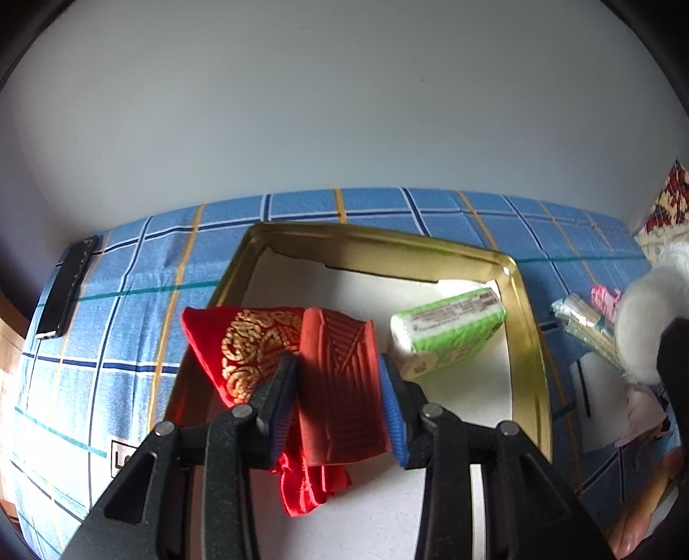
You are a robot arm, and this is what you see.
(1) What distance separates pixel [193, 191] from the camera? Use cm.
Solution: 25.7
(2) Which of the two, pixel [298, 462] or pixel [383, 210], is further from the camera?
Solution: pixel [383, 210]
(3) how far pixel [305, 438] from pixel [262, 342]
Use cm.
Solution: 4.9
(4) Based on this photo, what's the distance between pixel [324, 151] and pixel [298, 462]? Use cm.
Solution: 26.9
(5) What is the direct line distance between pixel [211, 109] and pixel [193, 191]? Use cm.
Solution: 10.2
